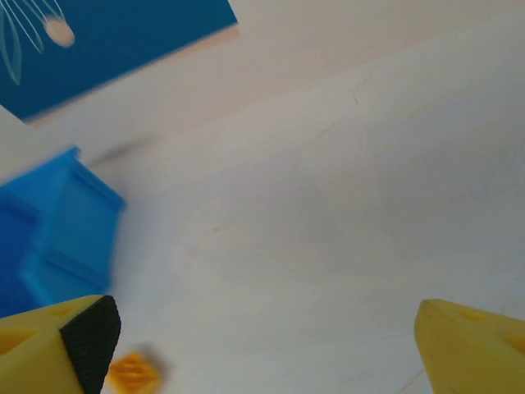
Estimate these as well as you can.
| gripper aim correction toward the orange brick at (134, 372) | left by 12.5 cm; down by 21.8 cm |
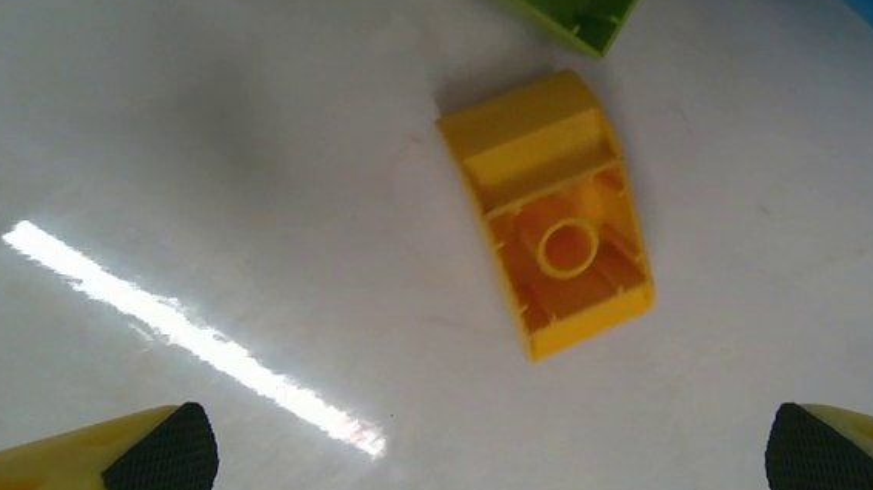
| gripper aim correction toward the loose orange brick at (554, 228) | right by 1.5 cm; up by 1.3 cm |
